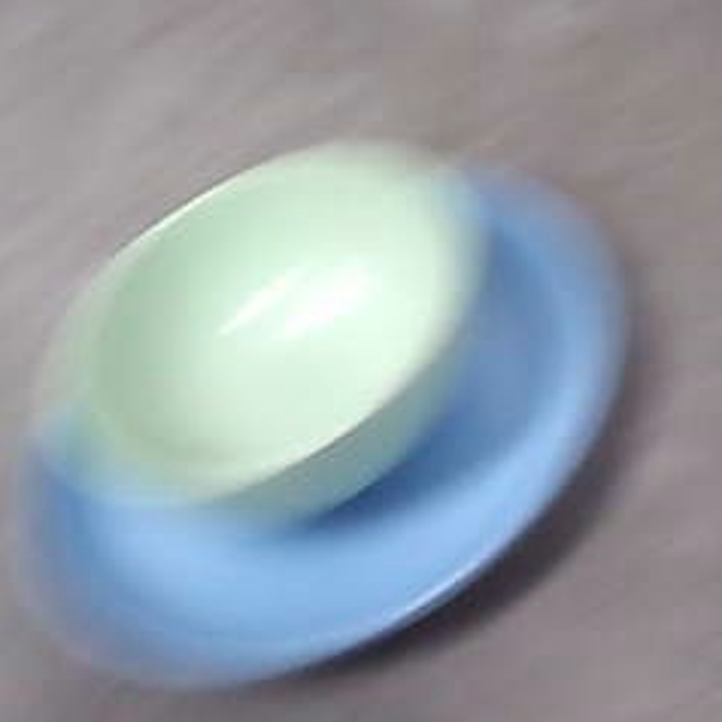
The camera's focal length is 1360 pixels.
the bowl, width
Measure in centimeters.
14.0cm
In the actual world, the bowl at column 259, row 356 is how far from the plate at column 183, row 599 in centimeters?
9.6cm
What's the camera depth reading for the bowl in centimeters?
48.5cm
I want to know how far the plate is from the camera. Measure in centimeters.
44.2cm
